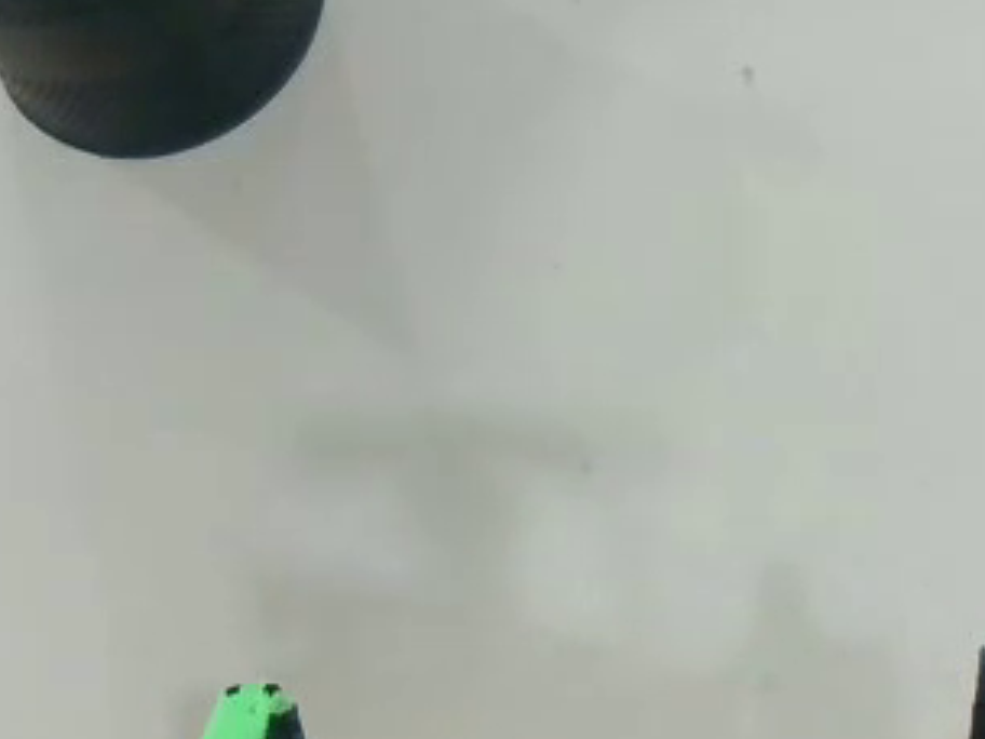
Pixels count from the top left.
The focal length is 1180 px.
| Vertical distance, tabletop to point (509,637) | 0 centimeters |
